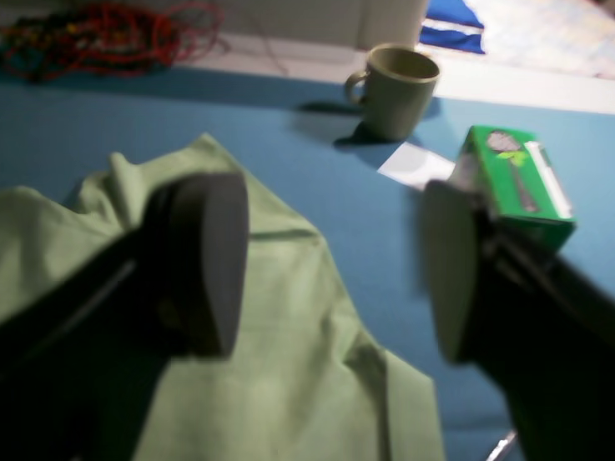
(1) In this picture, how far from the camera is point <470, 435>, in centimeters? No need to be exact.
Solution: 31 centimeters.
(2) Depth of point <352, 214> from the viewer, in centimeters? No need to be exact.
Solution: 43 centimeters.
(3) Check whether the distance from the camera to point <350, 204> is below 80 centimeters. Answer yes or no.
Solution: Yes.
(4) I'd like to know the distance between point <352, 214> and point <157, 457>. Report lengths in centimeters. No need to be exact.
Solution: 25 centimeters.
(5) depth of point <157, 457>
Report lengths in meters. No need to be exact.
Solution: 0.28 meters.
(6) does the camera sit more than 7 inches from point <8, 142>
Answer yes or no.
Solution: Yes.
